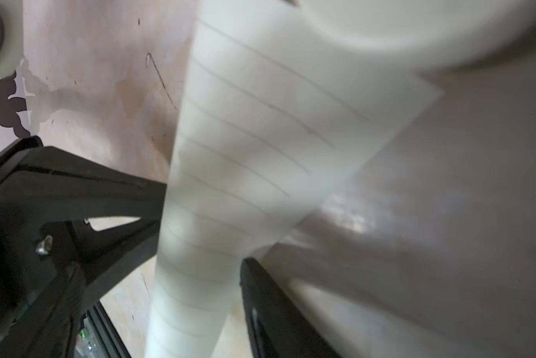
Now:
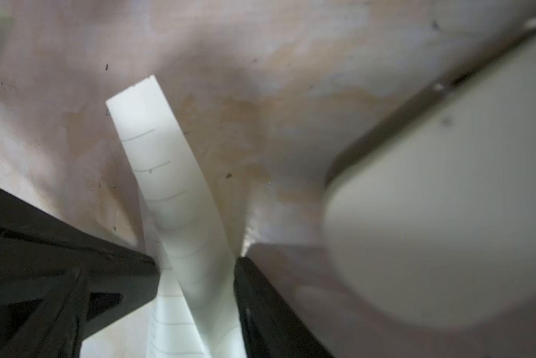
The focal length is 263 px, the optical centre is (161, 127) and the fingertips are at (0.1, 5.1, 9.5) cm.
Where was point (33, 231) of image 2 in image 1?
[75, 170]
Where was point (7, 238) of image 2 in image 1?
[54, 174]
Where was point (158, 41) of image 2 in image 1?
out of view
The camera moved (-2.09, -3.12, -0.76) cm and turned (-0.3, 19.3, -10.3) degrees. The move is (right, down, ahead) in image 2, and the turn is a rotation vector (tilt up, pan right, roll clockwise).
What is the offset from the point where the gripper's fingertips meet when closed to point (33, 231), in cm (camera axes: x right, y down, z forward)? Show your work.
Same point in image 1: (75, 170)
Lens distortion: small
Corrected for the turn = (75, 170) rotated by (0.3, -19.3, 10.3) degrees = (-48, 149)
Parallax in y = 149 − 231 = -82 px
Pixels from centre = 149 − 127 = 22 px
Depth = (focal length × move down − pixels from centre × move ahead) ÷ parallax = (263 × (-3.12) − 22 × (-0.76)) ÷ (-82) = (-820.56 − (-16.72)) ÷ (-82) = -803.84 ÷ (-82) = 9.8 cm
Right of the camera ≈ -4.7 cm
Down from the camera ≈ 3.6 cm
Offset = (right, down, depth) − fingertips = (-4.7, 3.6, 9.8) − (0.1, 5.1, 9.5) = (-4.8, -1.5, 0.3) cm
Between the fingers? maybe
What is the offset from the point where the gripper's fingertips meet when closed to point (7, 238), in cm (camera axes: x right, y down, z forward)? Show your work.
Same point in image 1: (54, 174)
Lens distortion: small
Corrected for the turn = (54, 174) rotated by (0.3, -19.3, 10.3) degrees = (-80, 150)
Parallax in y = 150 − 238 = -88 px
Pixels from centre = 150 − 127 = 23 px
Depth = (focal length × move down − pixels from centre × move ahead) ÷ parallax = (263 × (-3.12) − 23 × (-0.76)) ÷ (-88) = (-820.56 − (-17.48)) ÷ (-88) = -803.08 ÷ (-88) = 9.1 cm
Right of the camera ≈ -5.4 cm
Down from the camera ≈ 3.6 cm
Offset = (right, down, depth) − fingertips = (-5.4, 3.6, 9.1) − (0.1, 5.1, 9.5) = (-5.5, -1.5, -0.4) cm
Between the fingers? no
